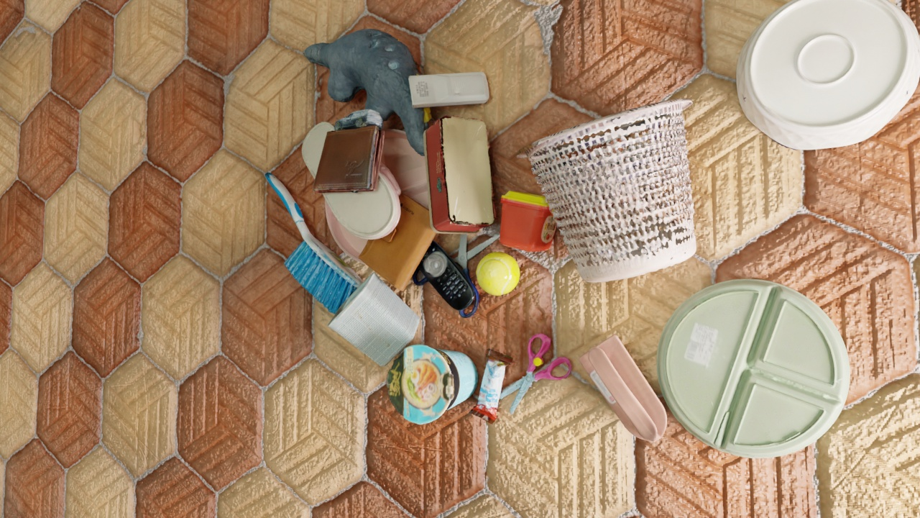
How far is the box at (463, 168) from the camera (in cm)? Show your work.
Edges: (455, 117), (464, 233)
True size across the line of sight ≈ 17.6 cm
Size in pixels = sqrt((464 - 455)^2 + (233 - 117)^2) = 116 px
Focal length ≈ 660 px
Distance from the camera = focal length * true size / size in pixels = 660 * 17.6 / 116 = 100.1 cm
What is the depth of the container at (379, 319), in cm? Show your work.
Edges: (348, 297), (403, 348)
True size across the line of sight ≈ 11.8 cm
Size in pixels = sqrt((403 - 348)^2 + (348 - 297)^2) = 75 px
Distance from the camera = focal length * true size / size in pixels = 660 * 11.8 / 75 = 103.8 cm
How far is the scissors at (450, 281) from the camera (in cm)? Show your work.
Edges: (492, 235), (469, 317)
True size across the line of sight ≈ 13.4 cm
Size in pixels = sqrt((492 - 469)^2 + (317 - 235)^2) = 85 px
Distance from the camera = focal length * true size / size in pixels = 660 * 13.4 / 85 = 104.0 cm
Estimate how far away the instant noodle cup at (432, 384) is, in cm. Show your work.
Edges: (386, 382), (477, 382)
True size across the line of sight ≈ 13.7 cm
Size in pixels = 477 - 386 = 91 px
Distance from the camera = focal length * true size / size in pixels = 660 * 13.7 / 91 = 99.4 cm
